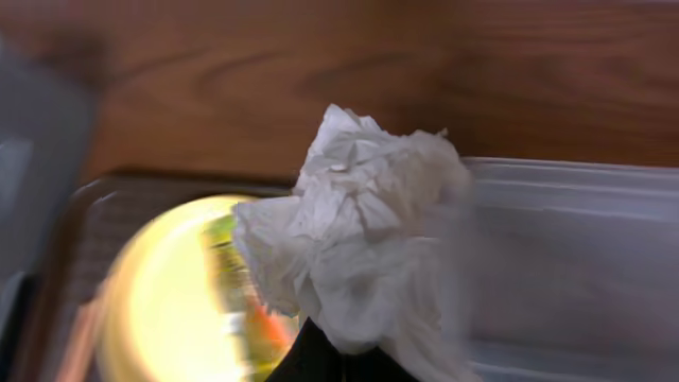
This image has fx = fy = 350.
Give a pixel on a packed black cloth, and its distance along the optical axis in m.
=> The camera can't see the packed black cloth from here.
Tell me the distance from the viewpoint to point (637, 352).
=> 0.27 m
